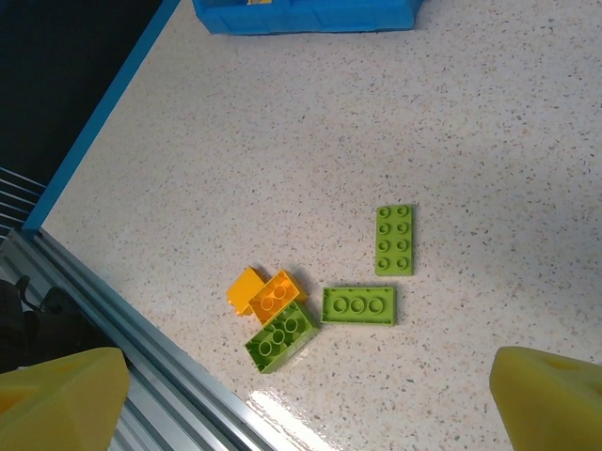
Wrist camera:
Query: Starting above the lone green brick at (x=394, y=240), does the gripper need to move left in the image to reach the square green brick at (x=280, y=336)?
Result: yes
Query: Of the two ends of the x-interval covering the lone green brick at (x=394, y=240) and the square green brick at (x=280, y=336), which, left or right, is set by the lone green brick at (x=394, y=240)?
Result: right
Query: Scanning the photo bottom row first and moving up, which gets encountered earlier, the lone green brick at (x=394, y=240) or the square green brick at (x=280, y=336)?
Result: the square green brick
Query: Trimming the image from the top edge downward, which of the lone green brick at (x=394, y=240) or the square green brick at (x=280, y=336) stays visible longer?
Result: the square green brick
